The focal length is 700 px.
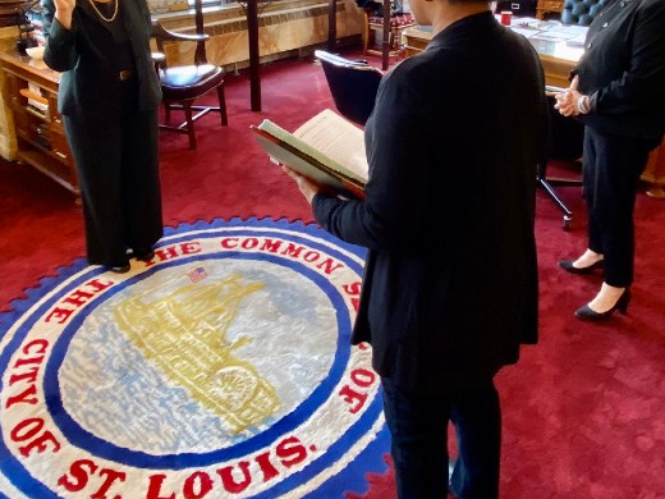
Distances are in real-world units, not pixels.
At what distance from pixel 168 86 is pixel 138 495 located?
2.78 metres

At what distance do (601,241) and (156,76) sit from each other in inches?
73.3

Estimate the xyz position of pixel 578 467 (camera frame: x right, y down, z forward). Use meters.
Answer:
(0.73, 0.65, 2.13)

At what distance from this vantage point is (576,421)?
2.30 meters

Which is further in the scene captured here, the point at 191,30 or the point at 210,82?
the point at 191,30

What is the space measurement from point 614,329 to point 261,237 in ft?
5.38

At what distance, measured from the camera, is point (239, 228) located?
11.6 ft

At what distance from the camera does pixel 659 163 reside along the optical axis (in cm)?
387

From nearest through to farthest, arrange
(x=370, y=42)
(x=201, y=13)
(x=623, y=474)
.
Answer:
(x=623, y=474), (x=201, y=13), (x=370, y=42)

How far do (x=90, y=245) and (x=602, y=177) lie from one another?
210cm

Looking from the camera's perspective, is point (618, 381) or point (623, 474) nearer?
point (623, 474)

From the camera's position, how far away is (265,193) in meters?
3.92

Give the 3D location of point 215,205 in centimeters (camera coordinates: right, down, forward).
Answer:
(-63, -24, 379)

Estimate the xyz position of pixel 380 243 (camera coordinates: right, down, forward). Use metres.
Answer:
(0.09, -0.01, 1.26)

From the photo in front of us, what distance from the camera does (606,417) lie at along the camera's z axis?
232 cm

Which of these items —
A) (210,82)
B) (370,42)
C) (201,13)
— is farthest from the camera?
(370,42)

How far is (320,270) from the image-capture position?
3.13 meters

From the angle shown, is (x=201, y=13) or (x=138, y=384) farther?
(x=201, y=13)

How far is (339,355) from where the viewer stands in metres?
2.59

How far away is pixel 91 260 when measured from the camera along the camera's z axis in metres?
3.08

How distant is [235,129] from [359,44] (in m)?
2.99

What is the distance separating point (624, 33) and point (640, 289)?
46.9 inches

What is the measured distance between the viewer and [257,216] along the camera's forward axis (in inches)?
144
